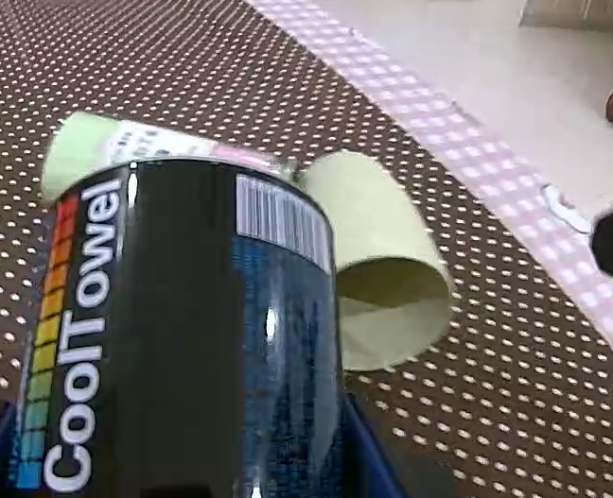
In this picture, how far from the camera is the spot at (432, 31) in cm? Return JSON.

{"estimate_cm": 280.2}

I'd like the distance from the camera to the spot at (255, 382). (in cm) Return JSON.

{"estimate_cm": 9.4}

What's the 3D distance the spot at (9, 291) to the spot at (251, 179) in cm? Return JSON.

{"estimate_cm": 23.0}

